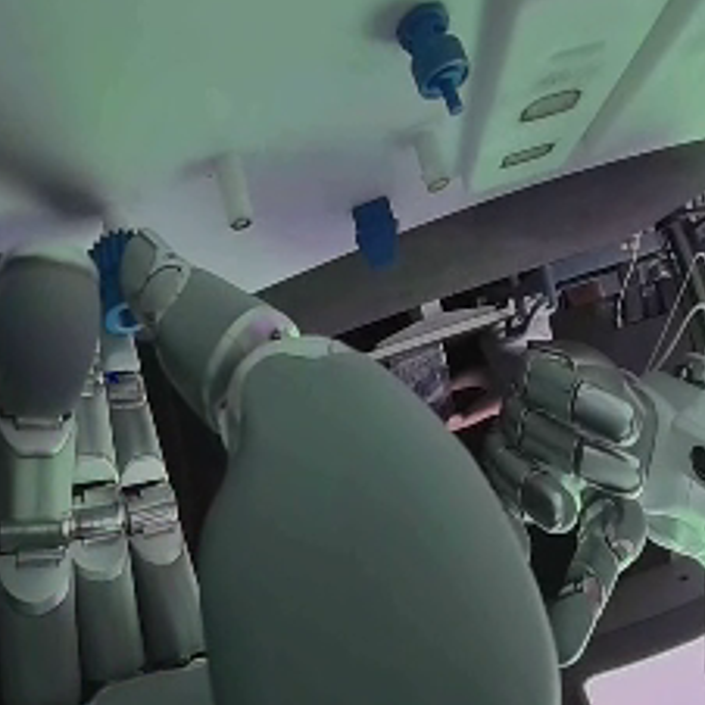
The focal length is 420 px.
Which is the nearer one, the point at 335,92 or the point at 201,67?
the point at 201,67

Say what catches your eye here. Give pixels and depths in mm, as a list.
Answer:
- blue peg (425, 48): 96 mm

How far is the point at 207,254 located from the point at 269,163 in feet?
0.22

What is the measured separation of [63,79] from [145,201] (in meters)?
0.06

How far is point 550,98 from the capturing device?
0.447 ft

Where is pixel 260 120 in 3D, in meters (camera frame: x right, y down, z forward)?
(-0.023, -0.054, 0.114)

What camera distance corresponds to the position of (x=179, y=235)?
160 millimetres

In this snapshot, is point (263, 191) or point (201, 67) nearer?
point (201, 67)

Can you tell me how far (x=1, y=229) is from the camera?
0.10 m

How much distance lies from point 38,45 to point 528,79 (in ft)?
0.43

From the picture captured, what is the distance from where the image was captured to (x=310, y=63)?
101 mm

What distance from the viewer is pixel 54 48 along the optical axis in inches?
2.36

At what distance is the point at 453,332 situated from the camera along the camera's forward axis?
5.341 feet

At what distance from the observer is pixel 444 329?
1.63 m

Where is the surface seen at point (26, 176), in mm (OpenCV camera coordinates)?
(-81, -41, 85)

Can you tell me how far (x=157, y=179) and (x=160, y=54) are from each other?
0.05 m

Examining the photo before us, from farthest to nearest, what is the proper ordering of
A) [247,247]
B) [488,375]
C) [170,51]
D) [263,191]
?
[488,375] > [247,247] > [263,191] > [170,51]

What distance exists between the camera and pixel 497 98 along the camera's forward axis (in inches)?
5.10
